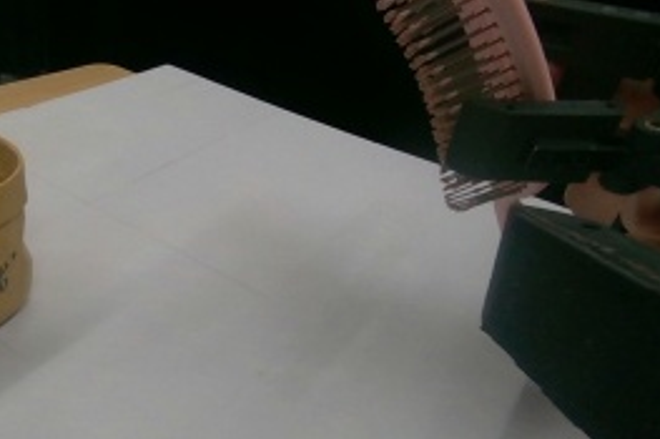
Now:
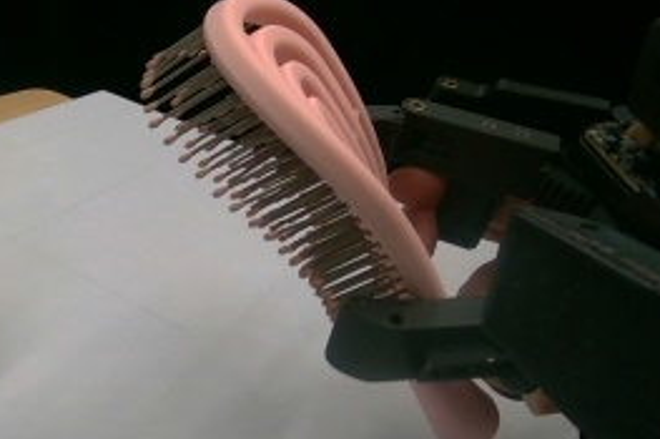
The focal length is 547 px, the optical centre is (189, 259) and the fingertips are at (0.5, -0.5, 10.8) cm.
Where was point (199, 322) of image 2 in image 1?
[279, 287]
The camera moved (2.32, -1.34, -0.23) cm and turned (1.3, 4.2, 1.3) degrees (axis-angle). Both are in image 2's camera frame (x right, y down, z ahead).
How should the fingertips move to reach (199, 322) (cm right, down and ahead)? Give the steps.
Match in image 1: (279, 287)
Lens distortion: small
With the camera's turn undone = (279, 287) rotated by (-1.3, -4.2, -1.3) degrees = (239, 298)
Disparity in x = 239 - 199 = 40 px
Pixels from centre = 239 - 189 = 50 px
Depth = (focal length * move right - pixels from centre * move ahead) / disparity = (547 * 2.32 - 50 * (-0.23)) / 40 = (1269.04 - (-11.5)) / 40 = 1280.54 / 40 = 32.0 cm
Right of the camera = (x - centre x) * depth / focal length = (199 - 189) * 32.0 / 547 = 0.6 cm
Down from the camera = (y - centre y) * depth / focal length = (322 - 259) * 32.0 / 547 = 3.7 cm
From the fingertips = (right, down, depth) - fingertips = (0.6, 3.7, 32.0) - (0.5, -0.5, 10.8) = (0.1, 4.2, 21.2) cm
Would closing now pinch that exact spot? no
